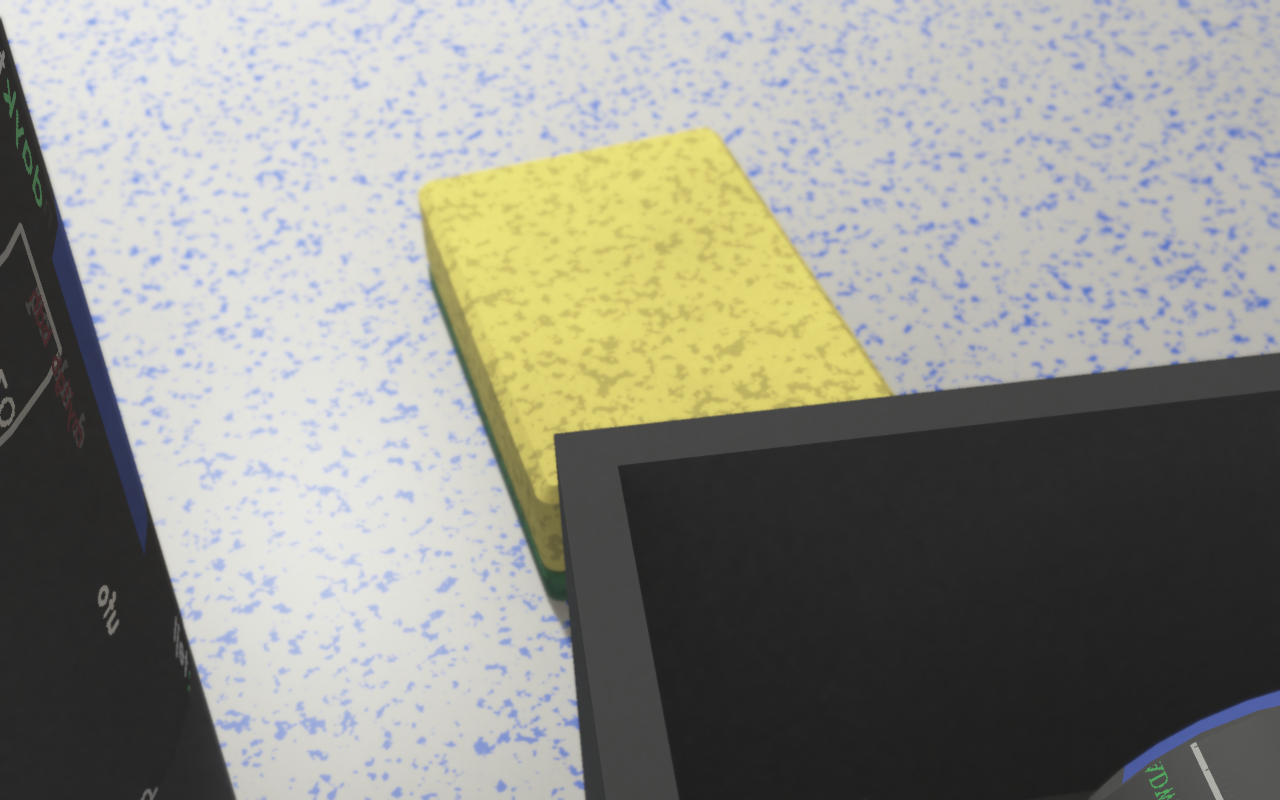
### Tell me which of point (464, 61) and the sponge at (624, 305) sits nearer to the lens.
the sponge at (624, 305)

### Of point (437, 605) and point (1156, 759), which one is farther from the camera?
point (437, 605)

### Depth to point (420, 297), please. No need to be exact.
34 centimeters

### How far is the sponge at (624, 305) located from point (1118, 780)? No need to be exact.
14 centimeters

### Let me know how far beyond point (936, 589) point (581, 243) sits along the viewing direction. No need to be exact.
10 centimeters

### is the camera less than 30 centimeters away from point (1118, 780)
yes

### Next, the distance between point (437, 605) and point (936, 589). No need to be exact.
10 centimeters

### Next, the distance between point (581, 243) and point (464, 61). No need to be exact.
12 centimeters

